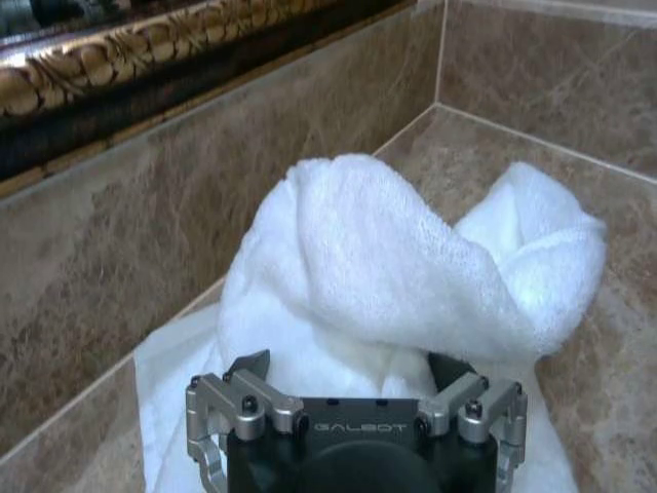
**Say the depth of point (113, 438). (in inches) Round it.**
9 in

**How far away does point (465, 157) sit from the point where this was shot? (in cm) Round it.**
43 cm

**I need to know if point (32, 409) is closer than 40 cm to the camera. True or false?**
true

